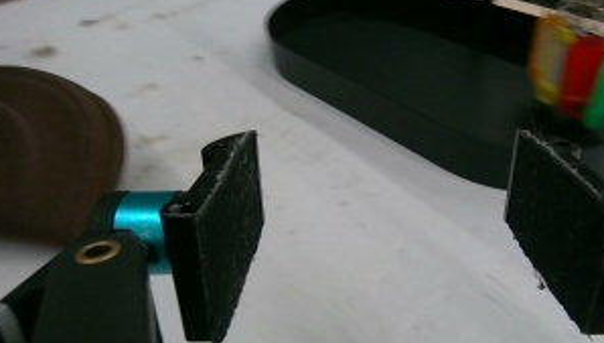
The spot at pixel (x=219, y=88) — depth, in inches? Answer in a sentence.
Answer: The spot at pixel (x=219, y=88) is at a depth of 13.8 inches.
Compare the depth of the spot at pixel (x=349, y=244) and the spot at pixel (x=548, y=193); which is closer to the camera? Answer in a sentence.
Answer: Of the spot at pixel (x=349, y=244) and the spot at pixel (x=548, y=193), the shallower in depth is the spot at pixel (x=548, y=193).
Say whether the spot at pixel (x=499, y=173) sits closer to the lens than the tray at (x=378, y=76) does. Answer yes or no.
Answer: Yes.
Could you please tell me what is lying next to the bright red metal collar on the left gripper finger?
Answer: The metal collar on the left gripper finger is actually teal blue, not red, and a brown rounded object lies near it.
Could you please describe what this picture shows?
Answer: A gripper with two black padded fingers is held over a pale, stained surface, with a brown rounded object on the left, a black tray with rounded ends behind, and some blurry yellow, red and green items at the upper right.
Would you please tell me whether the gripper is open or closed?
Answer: It is open.
